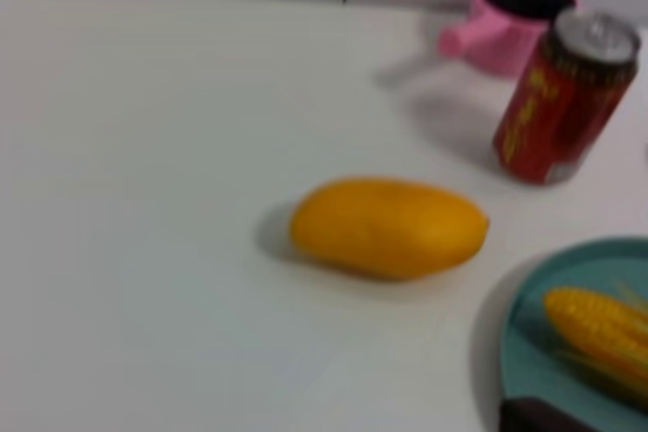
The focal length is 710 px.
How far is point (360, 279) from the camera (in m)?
0.473
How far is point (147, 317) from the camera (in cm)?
43.9
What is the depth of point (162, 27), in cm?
65.1
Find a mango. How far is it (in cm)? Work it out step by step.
Pixel: (390, 227)
Endpoints: (292, 215), (482, 242)
Apparent span = √((482 - 292)² + (242 - 215)²) = 192 px
Physical span ≈ 12.1 cm
Distance = focal length × physical span / apparent span = 710 × 12.1 / 192 = 44.7 cm
